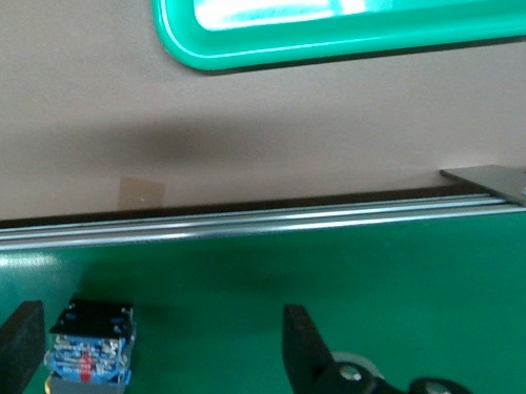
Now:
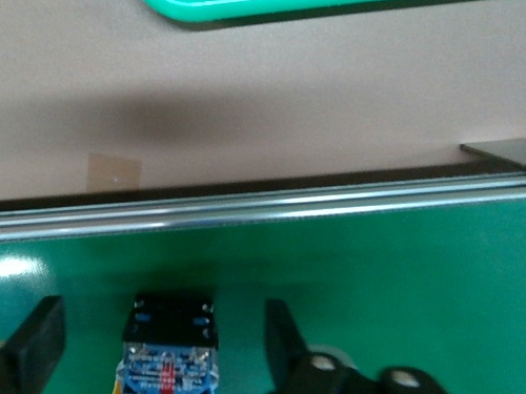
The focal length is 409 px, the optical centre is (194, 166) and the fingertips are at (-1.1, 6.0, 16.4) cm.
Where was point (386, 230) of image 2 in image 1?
[378, 240]
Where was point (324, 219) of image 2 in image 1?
[323, 230]
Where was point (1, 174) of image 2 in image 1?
[43, 194]
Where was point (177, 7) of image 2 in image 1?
[196, 59]
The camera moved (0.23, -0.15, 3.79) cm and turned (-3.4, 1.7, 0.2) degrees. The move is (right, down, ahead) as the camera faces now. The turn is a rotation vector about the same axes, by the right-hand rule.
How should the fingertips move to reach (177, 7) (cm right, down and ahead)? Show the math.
In image 1: (196, 59)
Lens distortion: small
With the camera's turn undone = (196, 59) rotated by (3.4, -1.7, -0.2) degrees = (183, 33)
Shift in y = 33 − 7 = 26 px
Pixels from centre = 33 − 166 = -133 px
Depth = (focal length × move down − pixels from centre × move ahead) / shift = (409 × (-0.15) − (-133) × 3.79) / 26 = (-61.35 − (-504.07)) / 26 = 442.72 / 26 = 17.0 cm
Right of the camera = (x − centre x) × depth / focal length = (177 − 194) × 17.0 / 409 = -0.7 cm
Down from the camera = (y − centre y) × depth / focal length = (7 − 166) × 17.0 / 409 = -6.6 cm
From the fingertips = (right, down, depth) − fingertips = (-0.7, -6.6, 17.0) − (-1.1, 6.0, 16.4) = (0.4, -12.6, 0.6) cm
Between the fingers? no
